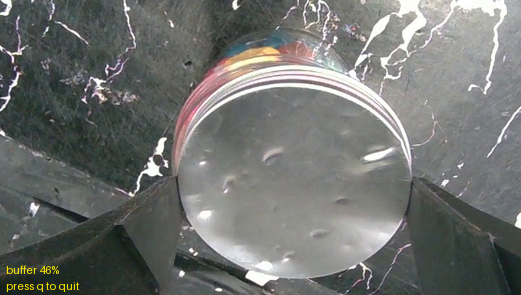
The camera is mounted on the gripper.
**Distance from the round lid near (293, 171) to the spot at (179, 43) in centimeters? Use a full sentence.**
A straight line from the spot at (179, 43) to the round lid near (293, 171) would be 10.0 cm long.

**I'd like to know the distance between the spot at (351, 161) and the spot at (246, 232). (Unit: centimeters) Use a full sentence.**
Between the spot at (351, 161) and the spot at (246, 232), the distance is 4.9 cm.

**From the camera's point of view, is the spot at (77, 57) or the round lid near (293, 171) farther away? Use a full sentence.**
Given the round lid near (293, 171) and the spot at (77, 57), the farther one from the lens is the spot at (77, 57).

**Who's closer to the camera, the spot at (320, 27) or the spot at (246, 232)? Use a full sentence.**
Measured from the camera, the closer of the spot at (320, 27) and the spot at (246, 232) is the spot at (246, 232).

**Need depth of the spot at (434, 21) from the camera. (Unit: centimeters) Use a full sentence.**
In this image, the depth of the spot at (434, 21) is roughly 18.7 cm.

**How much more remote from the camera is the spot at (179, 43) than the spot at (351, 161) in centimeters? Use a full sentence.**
The spot at (179, 43) is more remote from the camera than the spot at (351, 161) by 6.8 cm.

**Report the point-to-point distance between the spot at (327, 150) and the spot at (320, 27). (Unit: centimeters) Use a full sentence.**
As the crow flies, the spot at (327, 150) to the spot at (320, 27) is 8.4 cm.

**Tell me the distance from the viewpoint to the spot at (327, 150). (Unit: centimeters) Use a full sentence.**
The image puts the spot at (327, 150) at a depth of 13.3 cm.

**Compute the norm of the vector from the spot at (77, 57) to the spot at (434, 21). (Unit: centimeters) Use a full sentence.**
The actual distance between the spot at (77, 57) and the spot at (434, 21) is close to 17.6 cm.

